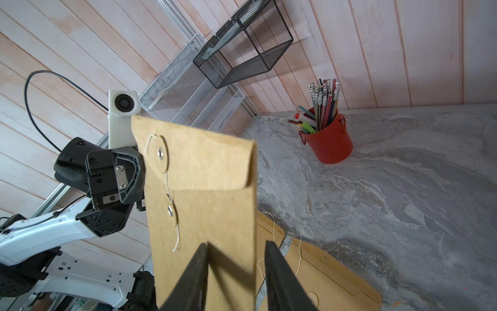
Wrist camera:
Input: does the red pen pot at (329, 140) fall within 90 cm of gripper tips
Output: Yes.
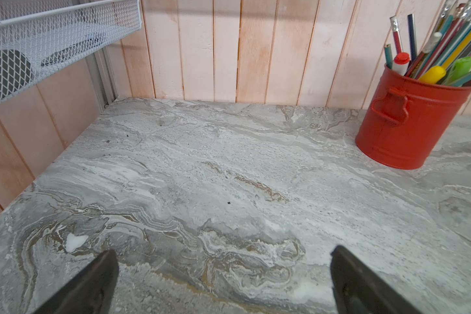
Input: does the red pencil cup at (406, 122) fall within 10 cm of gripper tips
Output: No.
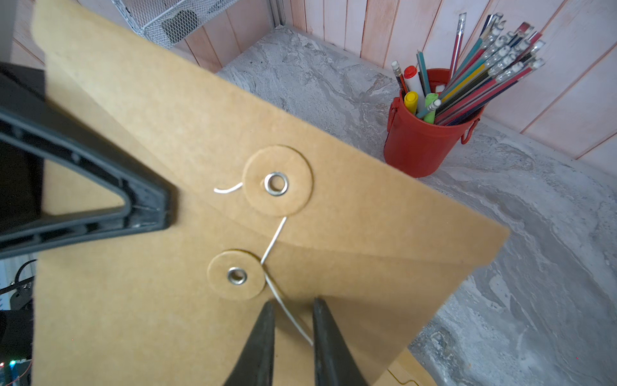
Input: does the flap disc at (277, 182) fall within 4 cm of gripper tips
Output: No.
